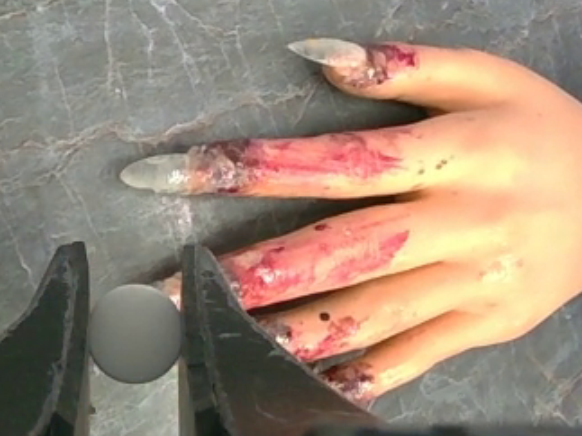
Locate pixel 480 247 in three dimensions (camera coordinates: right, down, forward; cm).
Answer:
(4.9, 0.8, 22.1)

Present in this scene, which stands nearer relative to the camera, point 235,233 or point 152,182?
point 152,182

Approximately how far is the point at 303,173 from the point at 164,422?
69 millimetres

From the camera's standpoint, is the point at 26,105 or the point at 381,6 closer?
the point at 26,105

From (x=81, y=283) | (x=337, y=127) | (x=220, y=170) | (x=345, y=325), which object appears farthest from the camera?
(x=337, y=127)

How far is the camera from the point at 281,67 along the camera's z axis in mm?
218

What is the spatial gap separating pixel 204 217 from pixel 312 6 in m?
0.073

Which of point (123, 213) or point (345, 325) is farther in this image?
point (345, 325)

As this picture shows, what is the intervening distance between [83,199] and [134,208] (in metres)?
0.014

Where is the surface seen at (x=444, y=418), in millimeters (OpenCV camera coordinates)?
(47, 64, 265)

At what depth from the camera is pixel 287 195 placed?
197 mm

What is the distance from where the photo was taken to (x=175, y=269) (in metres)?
0.193

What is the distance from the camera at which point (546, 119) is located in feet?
0.801

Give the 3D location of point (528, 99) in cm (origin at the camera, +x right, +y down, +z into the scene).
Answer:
(6.9, -3.6, 24.5)

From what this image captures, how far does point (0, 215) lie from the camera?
0.161 metres

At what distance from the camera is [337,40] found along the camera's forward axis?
0.234 meters

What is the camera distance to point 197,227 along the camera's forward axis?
19.7cm

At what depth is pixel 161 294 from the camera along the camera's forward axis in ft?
0.398

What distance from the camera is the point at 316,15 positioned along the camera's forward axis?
8.96 inches

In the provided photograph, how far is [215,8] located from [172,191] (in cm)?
5.4

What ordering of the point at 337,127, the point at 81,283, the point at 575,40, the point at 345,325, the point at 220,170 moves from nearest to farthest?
the point at 81,283 < the point at 220,170 < the point at 345,325 < the point at 337,127 < the point at 575,40

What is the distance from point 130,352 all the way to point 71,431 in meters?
0.044
